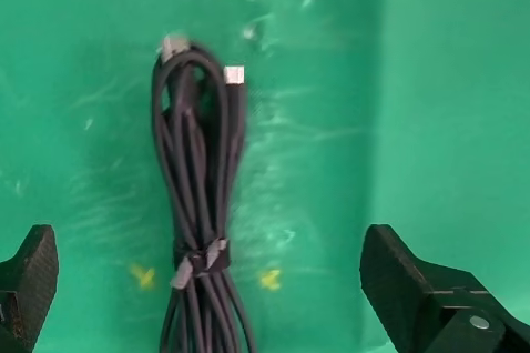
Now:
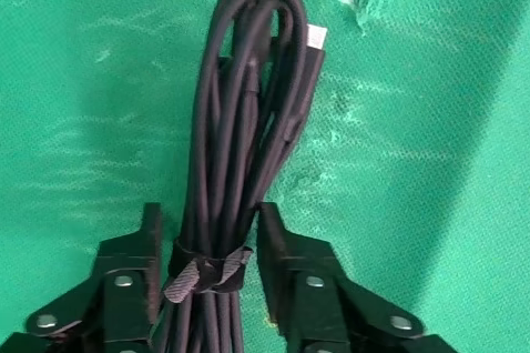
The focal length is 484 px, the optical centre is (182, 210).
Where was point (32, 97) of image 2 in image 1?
[48, 166]
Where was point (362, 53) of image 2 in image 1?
[272, 70]
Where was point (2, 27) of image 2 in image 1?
[15, 124]
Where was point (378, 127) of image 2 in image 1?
[301, 120]
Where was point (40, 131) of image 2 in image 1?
[60, 188]
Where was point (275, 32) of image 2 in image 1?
[201, 76]
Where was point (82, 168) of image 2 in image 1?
[96, 206]
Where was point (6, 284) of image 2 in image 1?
[67, 301]
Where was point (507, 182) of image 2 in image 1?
[413, 134]
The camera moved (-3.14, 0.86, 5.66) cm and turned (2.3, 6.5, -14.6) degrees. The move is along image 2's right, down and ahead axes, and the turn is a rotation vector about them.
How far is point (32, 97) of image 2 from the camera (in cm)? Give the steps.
Same point in image 1: (48, 166)
Lens distortion: small
Corrected for the turn = (48, 166) rotated by (-2.3, -6.5, 14.6) degrees = (2, 144)
Shift in y = 144 − 97 = 47 px
Pixels from centre = 144 − 210 = -66 px
Depth = (focal length × move down − pixels from centre × move ahead) / shift = (484 × 0.86 − (-66) × 5.66) / 47 = (416.24 − (-373.56)) / 47 = 789.8 / 47 = 16.8 cm
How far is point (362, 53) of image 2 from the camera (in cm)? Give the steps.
Same point in image 1: (272, 70)
Lens distortion: small
Corrected for the turn = (272, 70) rotated by (-2.3, -6.5, 14.6) degrees = (245, 112)
Shift in x = 245 − 362 = -117 px
Pixels from centre = 245 − 182 = 63 px
Depth = (focal length × move right − pixels from centre × move ahead) / shift = (484 × (-3.14) − 63 × 5.66) / (-117) = (-1519.76 − 356.58) / (-117) = -1876.34 / (-117) = 16.0 cm
